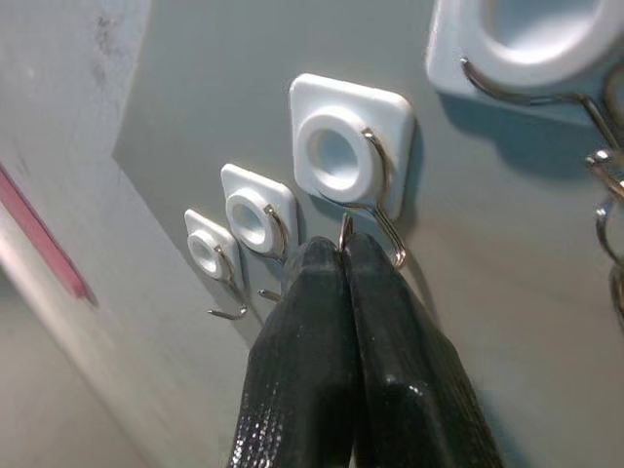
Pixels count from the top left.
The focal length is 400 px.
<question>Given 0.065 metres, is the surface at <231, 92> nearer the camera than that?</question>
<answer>Nope.</answer>
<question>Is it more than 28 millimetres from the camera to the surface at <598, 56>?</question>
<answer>Yep.</answer>
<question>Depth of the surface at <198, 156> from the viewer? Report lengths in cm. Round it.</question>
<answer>19 centimetres.</answer>
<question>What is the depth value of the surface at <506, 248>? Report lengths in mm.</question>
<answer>104 millimetres.</answer>
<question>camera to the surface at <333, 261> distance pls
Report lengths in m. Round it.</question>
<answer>0.09 metres.</answer>
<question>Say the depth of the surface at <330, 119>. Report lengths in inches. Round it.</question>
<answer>4 inches.</answer>
